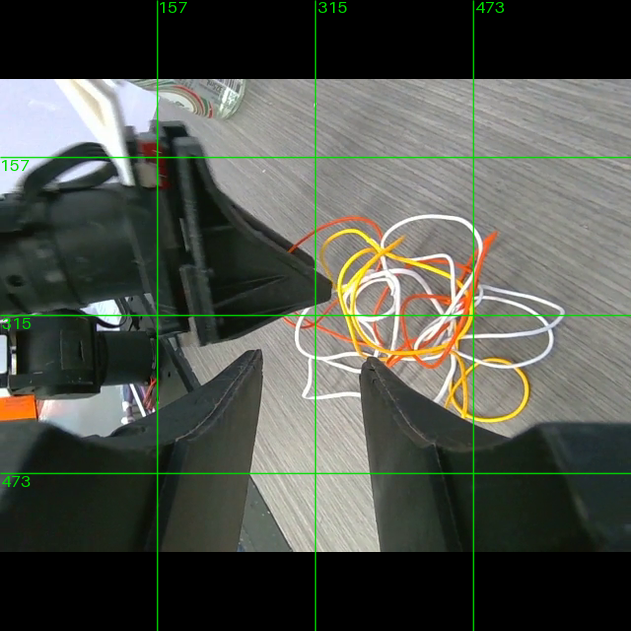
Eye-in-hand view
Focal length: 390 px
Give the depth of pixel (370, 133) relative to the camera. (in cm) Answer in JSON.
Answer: {"estimate_cm": 27.4}
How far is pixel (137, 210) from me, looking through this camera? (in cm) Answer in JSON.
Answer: {"estimate_cm": 15.5}
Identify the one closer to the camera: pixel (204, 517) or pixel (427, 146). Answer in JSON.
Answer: {"estimate": "pixel (204, 517)"}
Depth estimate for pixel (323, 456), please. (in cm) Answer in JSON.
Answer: {"estimate_cm": 28.8}
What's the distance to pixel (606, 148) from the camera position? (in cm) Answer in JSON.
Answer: {"estimate_cm": 18.1}
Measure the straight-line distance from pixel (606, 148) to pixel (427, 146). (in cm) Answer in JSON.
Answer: {"estimate_cm": 9.6}
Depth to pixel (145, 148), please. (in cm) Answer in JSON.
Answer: {"estimate_cm": 15.2}
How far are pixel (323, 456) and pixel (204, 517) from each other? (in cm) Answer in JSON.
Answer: {"estimate_cm": 22.5}
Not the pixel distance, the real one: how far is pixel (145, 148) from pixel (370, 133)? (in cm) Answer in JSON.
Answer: {"estimate_cm": 17.3}
